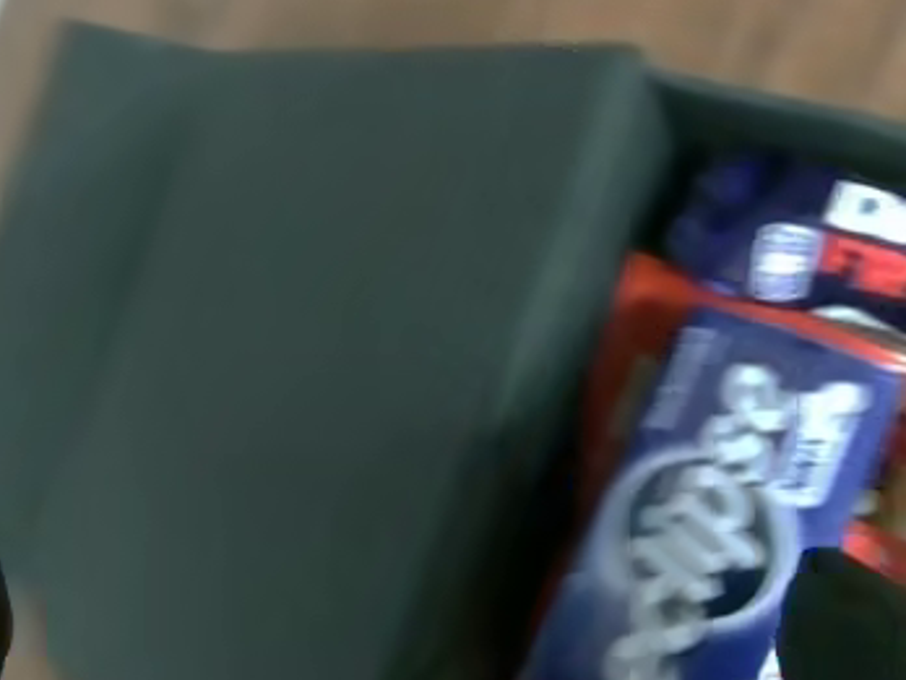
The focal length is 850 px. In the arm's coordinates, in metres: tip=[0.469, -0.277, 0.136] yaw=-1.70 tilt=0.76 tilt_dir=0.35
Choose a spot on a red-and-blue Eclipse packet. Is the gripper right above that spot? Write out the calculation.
Red-and-blue Eclipse packet: at (709, 506)
Spot straight below the gripper: (553, 537)
Offset right in the picture ~ 0.032 m
Offset up in the picture ~ 0.007 m
Picture right, in the arm's axes = (cos(yaw), sin(yaw)) = (cos(-1.70), sin(-1.70)) = (-0.129, -0.992)
Picture up, in the arm's axes = (-sin(yaw), cos(yaw)) = (0.992, -0.129)
Move = offset right * picture right + offset up * picture up = 0.032 * (-0.129, -0.992) + 0.007 * (0.992, -0.129) = (0.003, -0.033) m
New position = tip + move = (0.469, -0.277) + (0.003, -0.033) = (0.472, -0.310) m
Length of the move = sqrt(0.003**2 + (-0.033)**2) = 0.033 m
Lined up (within 0.02 m)? 0.033 >= 0.02, so no
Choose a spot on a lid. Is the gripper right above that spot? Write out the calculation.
Lid: at (264, 319)
Spot straight below the gripper: (553, 537)
Offset right in the picture ~ -0.077 m
Offset up in the picture ~ 0.052 m
Picture right, in the arm's axes = (cos(yaw), sin(yaw)) = (cos(-1.70), sin(-1.70)) = (-0.129, -0.992)
Picture up, in the arm's axes = (-sin(yaw), cos(yaw)) = (0.992, -0.129)
Move = offset right * picture right + offset up * picture up = -0.077 * (-0.129, -0.992) + 0.052 * (0.992, -0.129) = (0.062, 0.070) m
New position = tip + move = (0.469, -0.277) + (0.062, 0.070) = (0.531, -0.207) m
Length of the move = sqrt(0.062**2 + 0.070**2) = 0.094 m
Lined up (within 0.02 m)? 0.094 >= 0.02, so no
